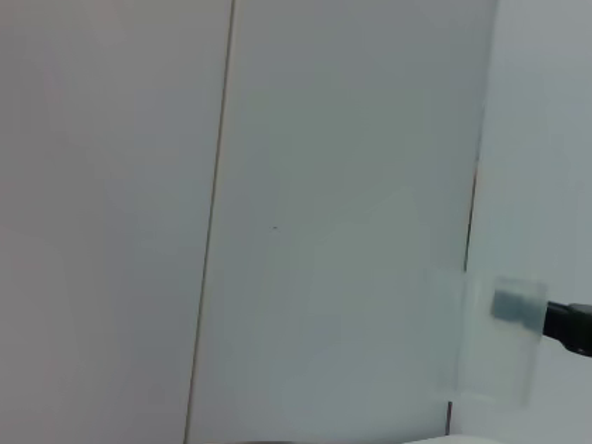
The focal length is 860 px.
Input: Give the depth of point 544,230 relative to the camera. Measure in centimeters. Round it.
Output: 89
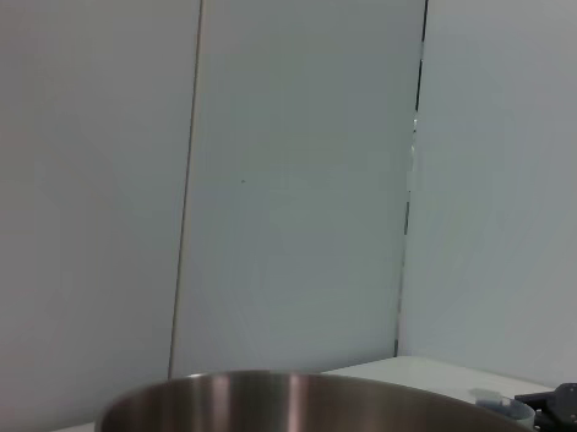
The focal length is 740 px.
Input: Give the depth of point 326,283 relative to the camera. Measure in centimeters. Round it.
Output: 85
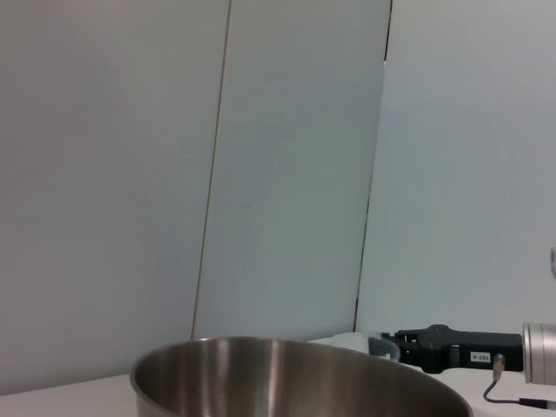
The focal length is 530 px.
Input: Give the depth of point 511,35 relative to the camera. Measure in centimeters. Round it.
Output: 80
